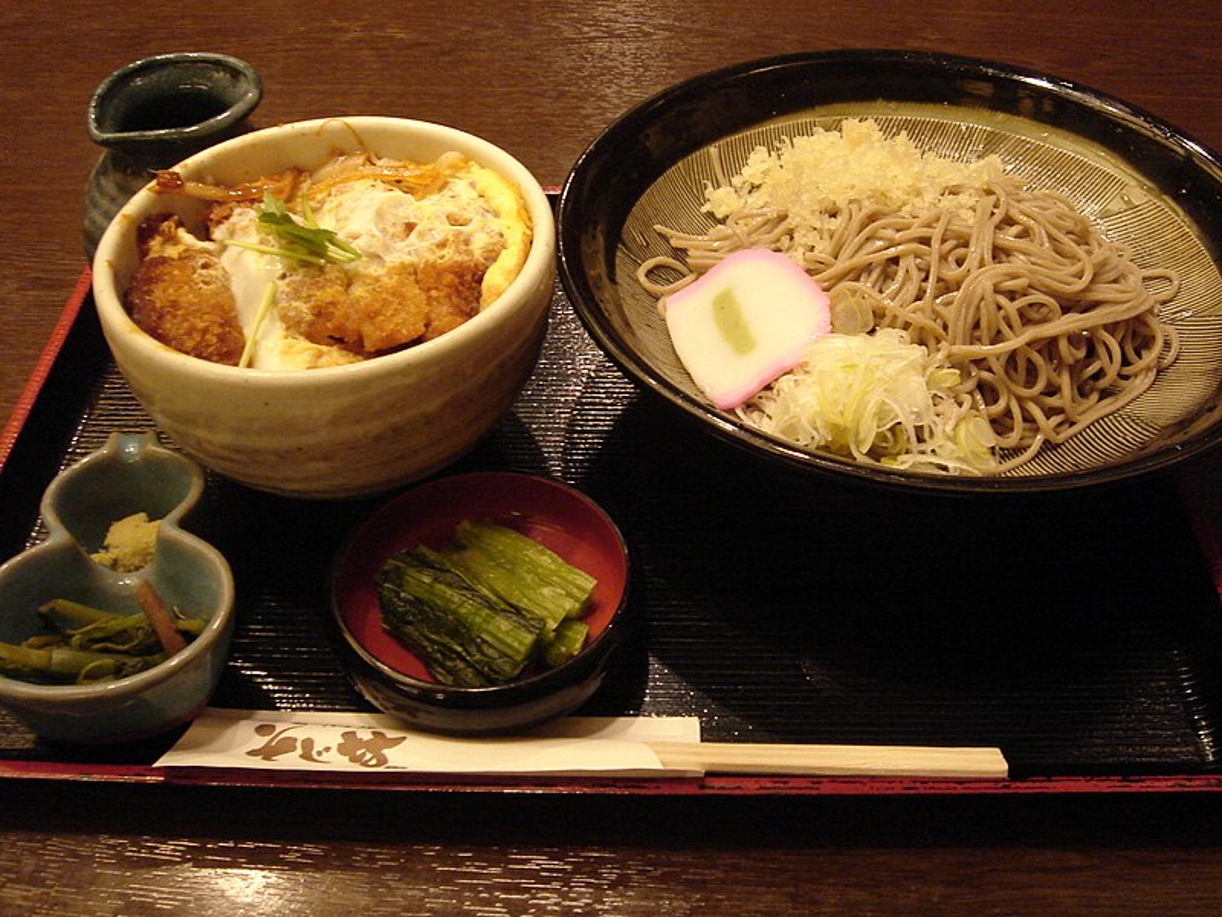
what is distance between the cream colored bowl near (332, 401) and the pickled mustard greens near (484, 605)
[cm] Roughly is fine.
Approx. 7 centimeters
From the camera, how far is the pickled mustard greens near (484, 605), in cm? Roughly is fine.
Approx. 35 centimeters
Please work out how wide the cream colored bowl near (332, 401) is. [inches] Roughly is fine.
Approx. 5 inches
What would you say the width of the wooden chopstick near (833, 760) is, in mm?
Approx. 8 millimeters
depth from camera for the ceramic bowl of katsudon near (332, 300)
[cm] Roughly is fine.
Approx. 37 centimeters
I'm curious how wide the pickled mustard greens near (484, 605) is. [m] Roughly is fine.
Approx. 0.06 meters
